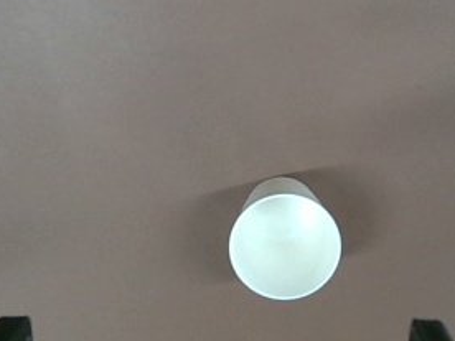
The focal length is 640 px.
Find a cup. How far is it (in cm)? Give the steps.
Location: (286, 246)
Edge pixels: (259, 294), (313, 193)
Span in the image = √((313 − 259)² + (294 − 193)²) = 115 px
Actual span ≈ 8.1 cm
Depth = focal length × actual span / span in the image = 640 × 8.1 / 115 = 45.1 cm
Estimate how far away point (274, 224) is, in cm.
44.3
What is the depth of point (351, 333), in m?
0.543
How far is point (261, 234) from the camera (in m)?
0.445
